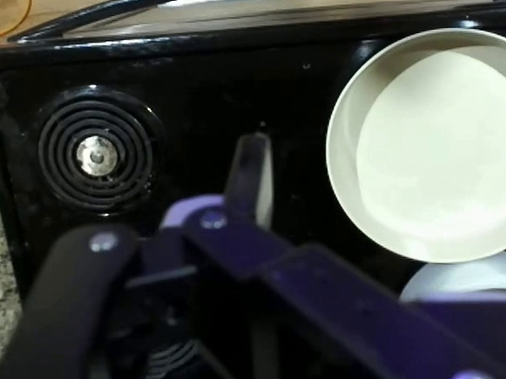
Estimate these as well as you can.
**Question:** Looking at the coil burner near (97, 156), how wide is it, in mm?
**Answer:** Roughly 143 mm.

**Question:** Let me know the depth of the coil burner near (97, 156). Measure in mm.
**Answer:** Approximately 785 mm.

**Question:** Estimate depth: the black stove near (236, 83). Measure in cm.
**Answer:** The camera is 76.8 cm from the black stove near (236, 83).

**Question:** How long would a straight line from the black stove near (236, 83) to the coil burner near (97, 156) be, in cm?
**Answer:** Around 20.1 cm, point to point.

